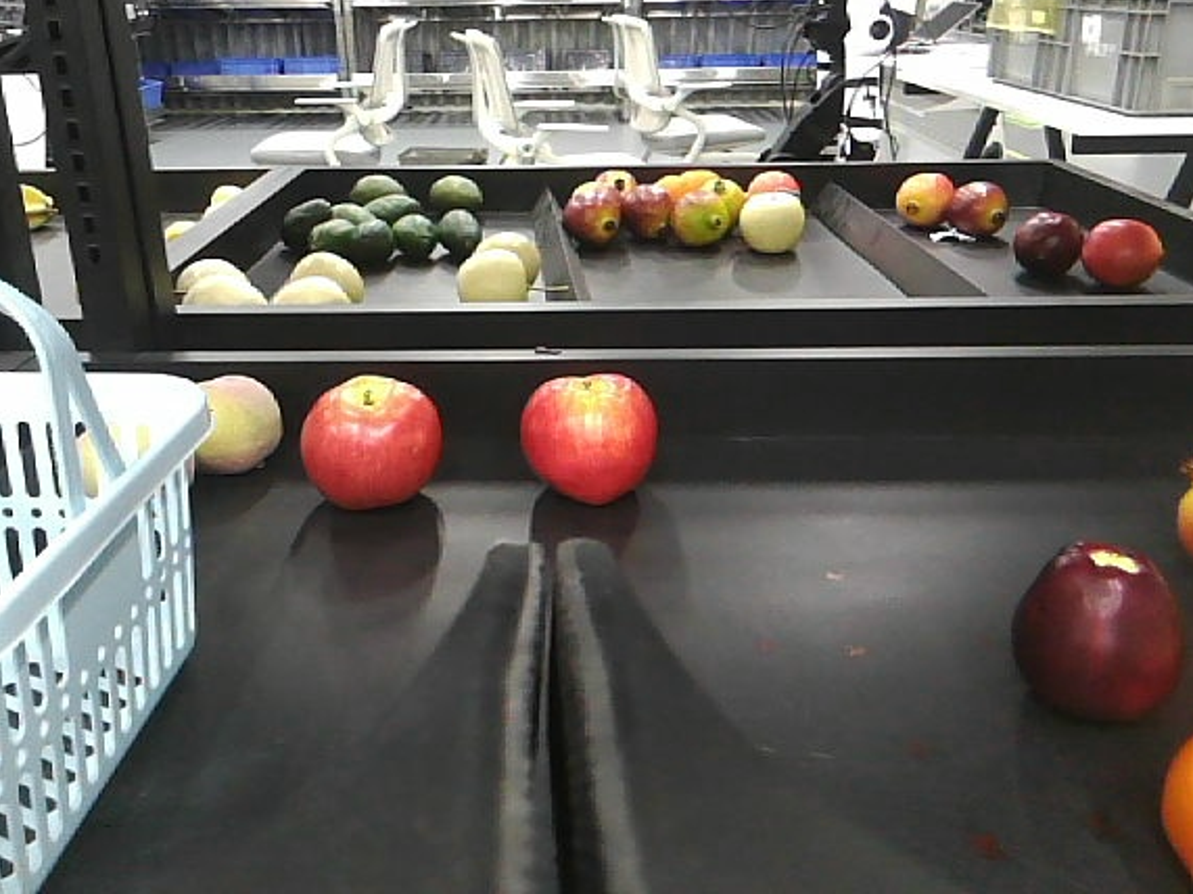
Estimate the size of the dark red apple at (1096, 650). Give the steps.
Actual span: about 8.3 cm
Edge pixels: (1096, 544), (1096, 719)
Apparent span = 719 - 544 = 175 px
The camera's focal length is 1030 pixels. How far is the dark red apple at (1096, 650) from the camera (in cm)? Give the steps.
Depth = focal length * actual span / apparent span = 1030 * 8.3 / 175 = 48.9 cm
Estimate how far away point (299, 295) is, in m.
0.98
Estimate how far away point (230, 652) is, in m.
0.58
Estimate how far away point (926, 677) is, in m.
0.55
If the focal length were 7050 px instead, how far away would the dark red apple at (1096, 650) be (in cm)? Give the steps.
Depth = focal length * actual span / apparent span = 7050 * 8.3 / 175 = 334.4 cm
